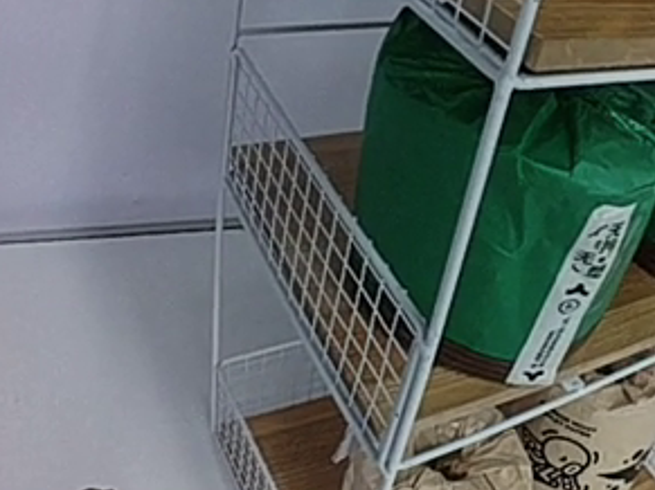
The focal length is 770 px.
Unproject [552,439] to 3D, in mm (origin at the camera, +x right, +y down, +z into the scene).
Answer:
(144, 131, 481)

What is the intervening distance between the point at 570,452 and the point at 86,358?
14.65 inches

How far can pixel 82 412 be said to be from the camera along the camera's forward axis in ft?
1.825

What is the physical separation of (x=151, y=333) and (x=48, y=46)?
249mm

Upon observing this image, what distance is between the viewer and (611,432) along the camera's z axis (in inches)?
17.97

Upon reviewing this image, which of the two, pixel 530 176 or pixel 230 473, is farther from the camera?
pixel 230 473

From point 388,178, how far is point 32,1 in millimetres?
416

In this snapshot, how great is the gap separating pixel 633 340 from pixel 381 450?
136 mm

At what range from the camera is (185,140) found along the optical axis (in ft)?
2.265

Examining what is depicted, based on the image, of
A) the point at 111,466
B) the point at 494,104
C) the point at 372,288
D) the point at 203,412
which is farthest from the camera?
the point at 203,412

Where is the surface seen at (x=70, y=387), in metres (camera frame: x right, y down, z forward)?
(-0.200, 0.112, 0.571)

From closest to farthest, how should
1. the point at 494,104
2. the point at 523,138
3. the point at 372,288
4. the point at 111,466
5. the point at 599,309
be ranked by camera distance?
the point at 494,104
the point at 523,138
the point at 599,309
the point at 372,288
the point at 111,466

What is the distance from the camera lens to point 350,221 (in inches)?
11.07

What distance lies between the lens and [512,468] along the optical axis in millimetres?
417

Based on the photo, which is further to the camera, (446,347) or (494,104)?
(446,347)

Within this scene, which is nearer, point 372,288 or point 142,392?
point 372,288

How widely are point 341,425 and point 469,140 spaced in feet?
1.228

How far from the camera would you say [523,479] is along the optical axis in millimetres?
412

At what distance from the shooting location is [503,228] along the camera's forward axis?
0.824ft

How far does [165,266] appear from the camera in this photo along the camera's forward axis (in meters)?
0.685

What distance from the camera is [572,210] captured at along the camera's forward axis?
23.6 cm

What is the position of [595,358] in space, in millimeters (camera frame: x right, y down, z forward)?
(117, 52, 323)

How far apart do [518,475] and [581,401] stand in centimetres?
7.1
